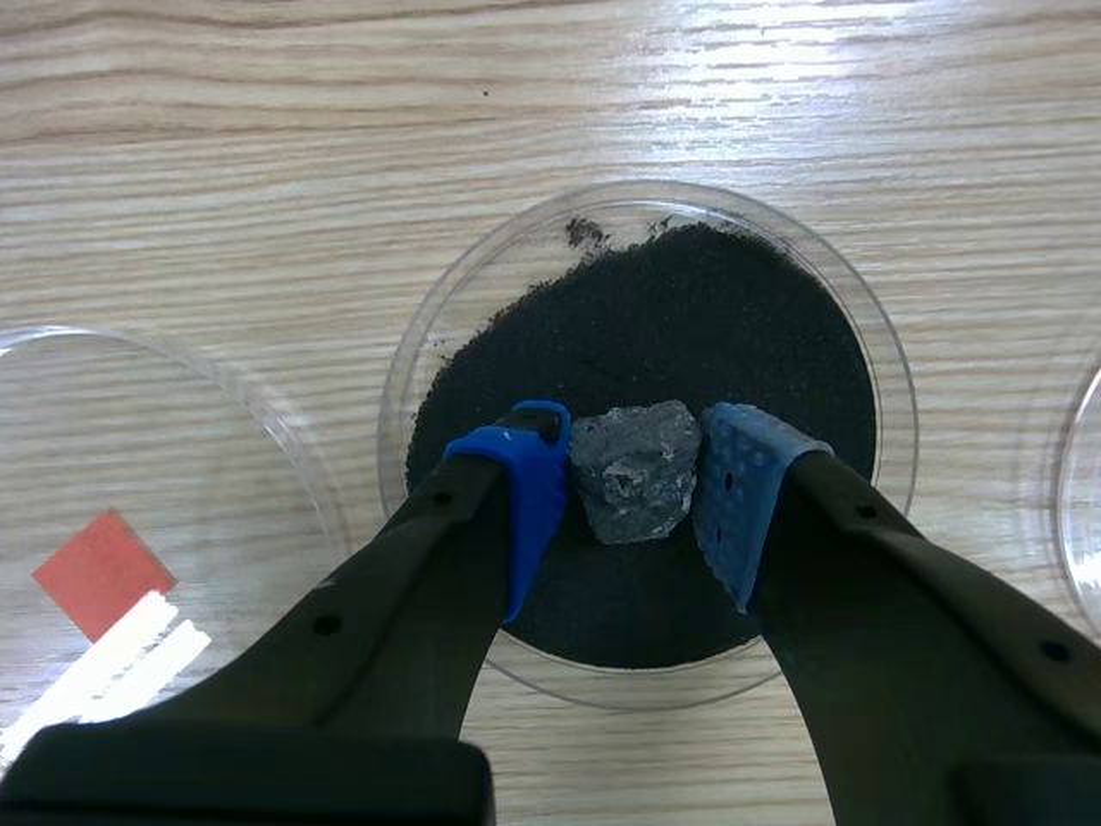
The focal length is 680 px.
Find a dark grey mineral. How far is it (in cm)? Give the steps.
Pixel: (632, 455)
Endpoints: (575, 481), (694, 465)
Apparent span = √((694 - 575)² + (481 - 465)²) = 120 px
Physical span ≈ 2.3 cm
Distance = focal length · physical span / apparent span = 680 · 2.3 / 120 = 13.0 cm
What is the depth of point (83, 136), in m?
0.120
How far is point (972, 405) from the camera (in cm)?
12.9
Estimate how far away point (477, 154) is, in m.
0.121
